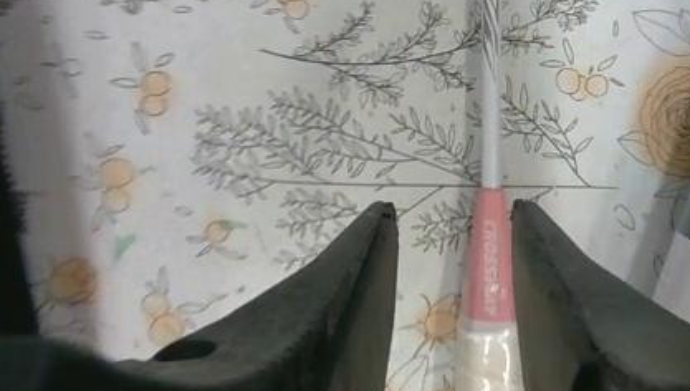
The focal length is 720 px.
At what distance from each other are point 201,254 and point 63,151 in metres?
0.063

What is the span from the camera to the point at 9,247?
28.9 cm

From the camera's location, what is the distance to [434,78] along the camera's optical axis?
0.256 metres

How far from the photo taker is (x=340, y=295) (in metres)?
0.097

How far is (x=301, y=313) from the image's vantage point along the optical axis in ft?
0.300

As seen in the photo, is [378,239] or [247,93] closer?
[378,239]

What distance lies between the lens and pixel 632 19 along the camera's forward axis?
24.2 cm

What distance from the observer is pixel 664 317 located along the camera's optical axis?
85 millimetres

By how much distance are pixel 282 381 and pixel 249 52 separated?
0.701ft

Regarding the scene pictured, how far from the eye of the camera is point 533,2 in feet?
0.808

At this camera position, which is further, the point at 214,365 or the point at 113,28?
the point at 113,28

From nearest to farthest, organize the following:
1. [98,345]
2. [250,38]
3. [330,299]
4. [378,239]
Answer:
[330,299]
[378,239]
[250,38]
[98,345]

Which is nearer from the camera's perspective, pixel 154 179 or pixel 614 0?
pixel 614 0

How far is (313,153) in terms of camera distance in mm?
267

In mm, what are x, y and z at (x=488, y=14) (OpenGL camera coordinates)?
(51, 65, -248)

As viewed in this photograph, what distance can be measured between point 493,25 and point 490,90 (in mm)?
23

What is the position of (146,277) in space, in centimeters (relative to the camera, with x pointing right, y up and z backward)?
(-7.2, -3.0, -28.3)

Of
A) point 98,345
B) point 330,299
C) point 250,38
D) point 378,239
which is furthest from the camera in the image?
point 98,345

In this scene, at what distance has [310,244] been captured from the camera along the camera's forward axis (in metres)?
0.272

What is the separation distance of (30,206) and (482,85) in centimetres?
17.3

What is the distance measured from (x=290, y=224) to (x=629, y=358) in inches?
8.23

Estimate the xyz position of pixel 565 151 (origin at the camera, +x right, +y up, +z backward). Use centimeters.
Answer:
(8.0, 1.6, -25.3)

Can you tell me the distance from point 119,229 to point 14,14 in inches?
3.43
